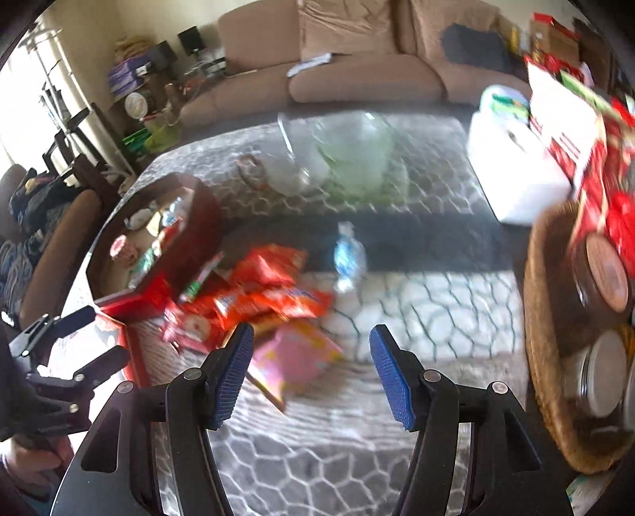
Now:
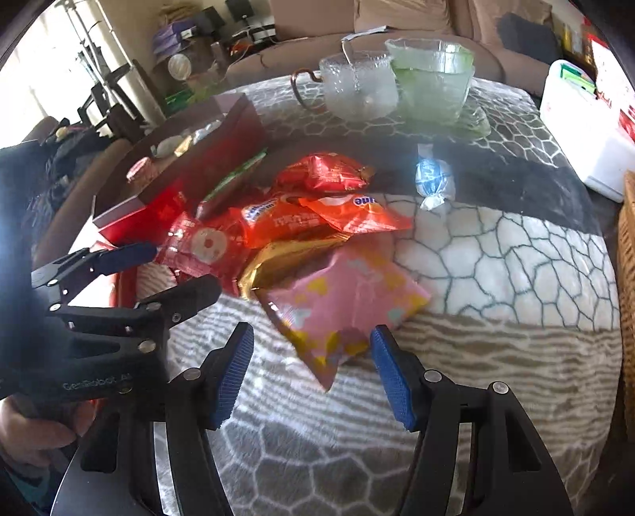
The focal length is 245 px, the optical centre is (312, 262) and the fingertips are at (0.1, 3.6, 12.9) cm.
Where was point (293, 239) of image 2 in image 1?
[252, 321]
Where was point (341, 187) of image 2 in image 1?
[279, 283]
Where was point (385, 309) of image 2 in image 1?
[314, 362]
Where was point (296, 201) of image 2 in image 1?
[250, 293]
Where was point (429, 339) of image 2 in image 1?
[345, 377]
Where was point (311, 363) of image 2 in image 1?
[272, 399]
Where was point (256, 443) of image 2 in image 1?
[250, 449]
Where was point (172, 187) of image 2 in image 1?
[158, 278]
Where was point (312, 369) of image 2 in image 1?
[273, 403]
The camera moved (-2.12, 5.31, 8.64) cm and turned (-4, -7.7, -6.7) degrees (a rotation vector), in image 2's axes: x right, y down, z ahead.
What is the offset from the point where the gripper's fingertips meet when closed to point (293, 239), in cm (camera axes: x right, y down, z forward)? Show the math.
Match in image 1: (252, 321)
Lens distortion: small
Corrected for the turn = (252, 321) rotated by (4, 7.7, 6.7) degrees = (281, 297)
Shift in y = 297 - 239 = 58 px
Pixels from centre = 297 - 262 = 35 px
Depth = (focal length · move down - pixels from centre · move ahead) / shift = (245 · 5.31 - 35 · 8.64) / 58 = (1300.95 - 302.4) / 58 = 998.55 / 58 = 17.2 cm
Right of the camera = (x - centre x) · depth / focal length = (293 - 312) · 17.2 / 245 = -1.3 cm
Down from the camera = (y - centre y) · depth / focal length = (239 - 262) · 17.2 / 245 = -1.6 cm
Offset = (right, down, depth) - fingertips = (-1.3, -1.6, 17.2) - (0.1, 3.6, 12.9) = (-1.4, -5.2, 4.3) cm
Between the fingers? no
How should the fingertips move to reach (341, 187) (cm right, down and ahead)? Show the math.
Match in image 1: (279, 283)
Lens distortion: small
Corrected for the turn = (279, 283) rotated by (4, 7.7, 6.7) degrees = (311, 264)
Shift in y = 264 - 187 = 77 px
Pixels from centre = 264 - 262 = 2 px
Depth = (focal length · move down - pixels from centre · move ahead) / shift = (245 · 5.31 - 2 · 8.64) / 77 = (1300.95 - 17.28) / 77 = 1283.67 / 77 = 16.7 cm
Right of the camera ≈ 2.0 cm
Down from the camera ≈ -5.4 cm
Offset = (right, down, depth) - fingertips = (2.0, -5.4, 16.7) - (0.1, 3.6, 12.9) = (1.9, -9.0, 3.8) cm
Between the fingers? no
